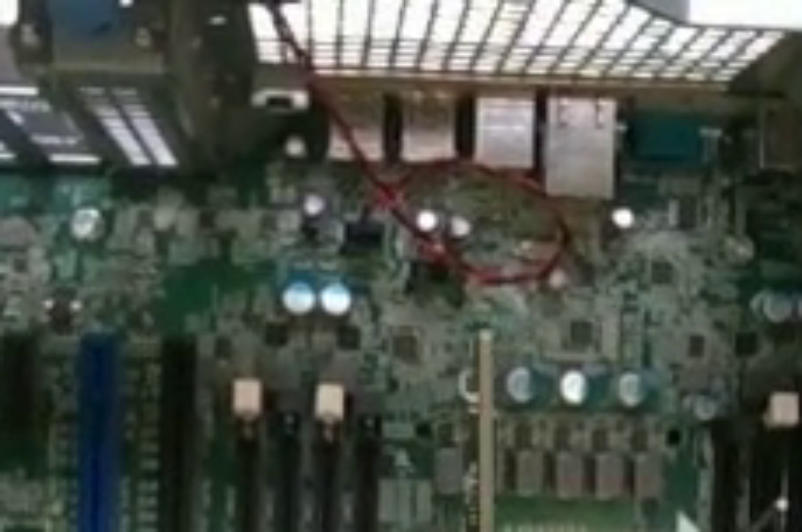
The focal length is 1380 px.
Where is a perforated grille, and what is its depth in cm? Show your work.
Location: (562, 47)
Edge pixels: (291, 25), (771, 44)
Size in the image = sqrt((771 - 291)**2 + (44 - 25)**2) = 480 px
True size ~ 10.4 cm
Depth = focal length * true size / size in the image = 1380 * 10.4 / 480 = 29.9 cm
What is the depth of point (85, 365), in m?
0.357
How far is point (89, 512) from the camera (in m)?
0.358
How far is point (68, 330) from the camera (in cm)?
36.0
